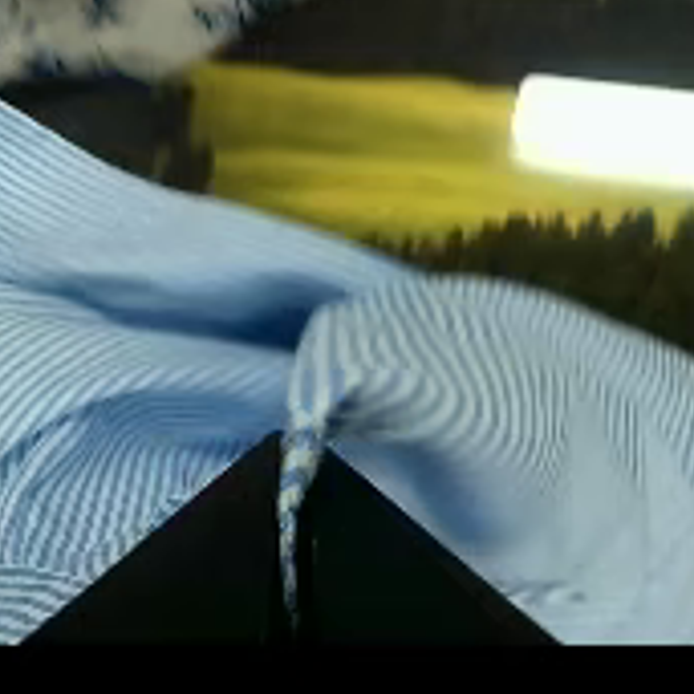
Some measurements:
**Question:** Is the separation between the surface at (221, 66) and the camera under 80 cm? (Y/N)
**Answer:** Y

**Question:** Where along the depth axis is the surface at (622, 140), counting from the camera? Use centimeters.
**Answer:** 51.4 cm

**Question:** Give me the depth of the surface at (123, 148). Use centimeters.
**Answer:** 57.0 cm

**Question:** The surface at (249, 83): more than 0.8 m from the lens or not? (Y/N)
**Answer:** N

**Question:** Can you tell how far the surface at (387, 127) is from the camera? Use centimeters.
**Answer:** 53.9 cm

